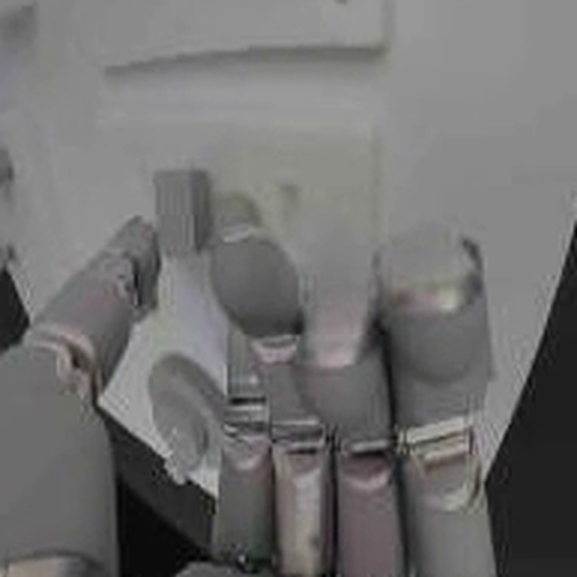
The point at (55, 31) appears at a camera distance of 5.4 inches.
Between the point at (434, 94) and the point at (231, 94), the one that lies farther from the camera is the point at (231, 94).
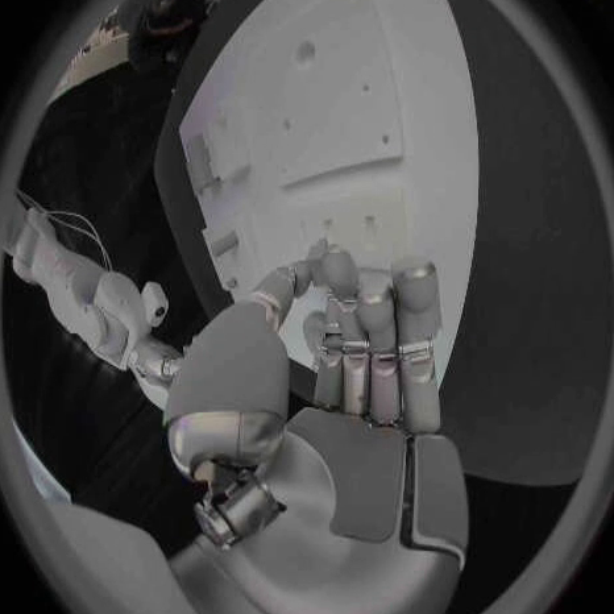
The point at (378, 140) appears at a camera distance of 3.4 inches.
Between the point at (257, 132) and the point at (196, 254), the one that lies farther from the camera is the point at (196, 254).
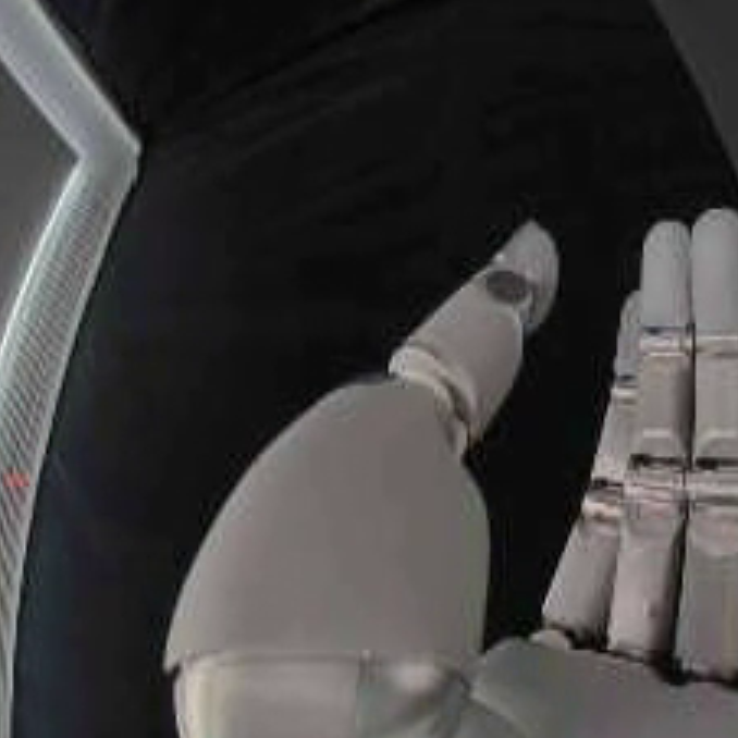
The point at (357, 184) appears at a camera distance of 39.4 inches.
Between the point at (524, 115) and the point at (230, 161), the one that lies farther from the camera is the point at (230, 161).
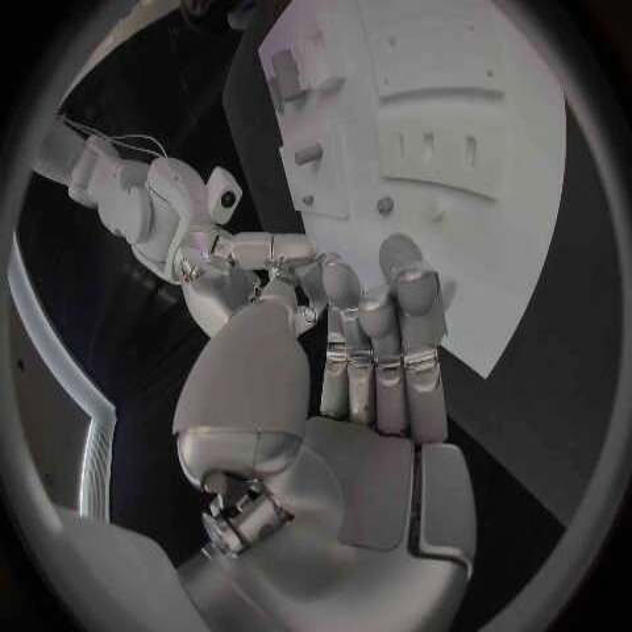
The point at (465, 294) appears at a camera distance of 5.6 inches.
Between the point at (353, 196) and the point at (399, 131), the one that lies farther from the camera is the point at (353, 196).
